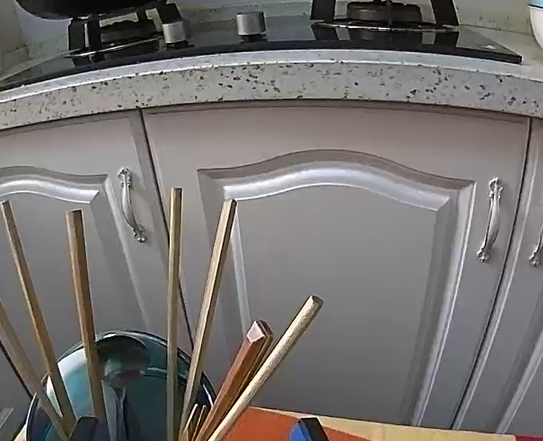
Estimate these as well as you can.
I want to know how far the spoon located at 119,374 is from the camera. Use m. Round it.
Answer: 0.27
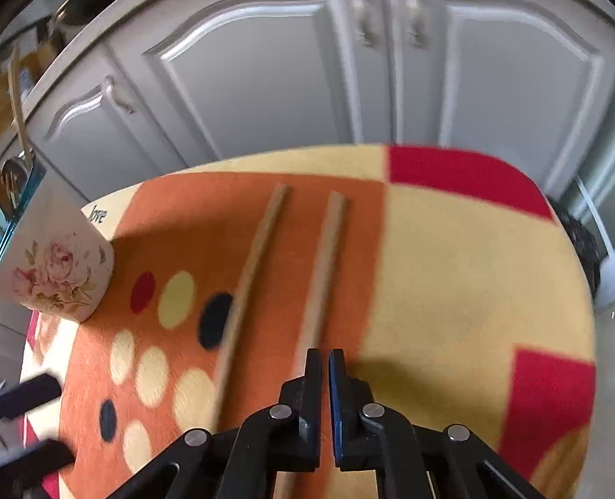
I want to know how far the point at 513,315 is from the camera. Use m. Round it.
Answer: 0.11
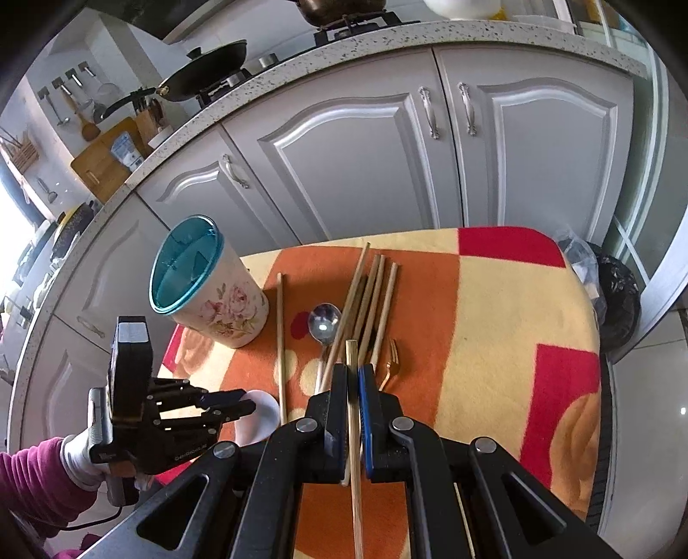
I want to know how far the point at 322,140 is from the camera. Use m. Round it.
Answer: 0.45
